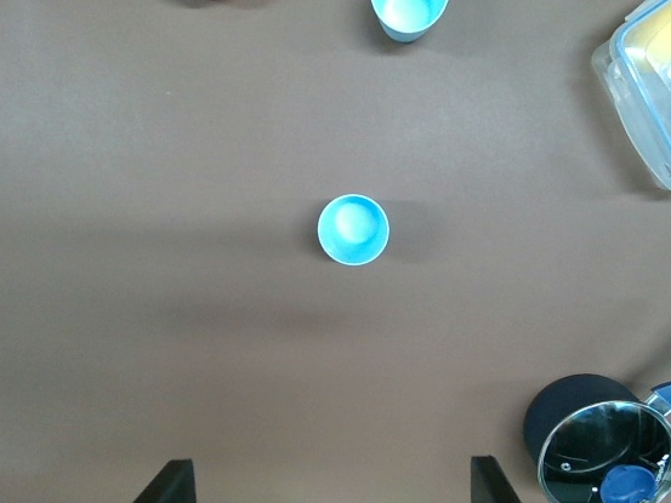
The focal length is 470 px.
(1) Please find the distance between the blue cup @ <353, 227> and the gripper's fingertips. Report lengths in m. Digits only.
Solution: 0.420
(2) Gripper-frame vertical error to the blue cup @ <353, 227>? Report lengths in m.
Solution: up: 0.091
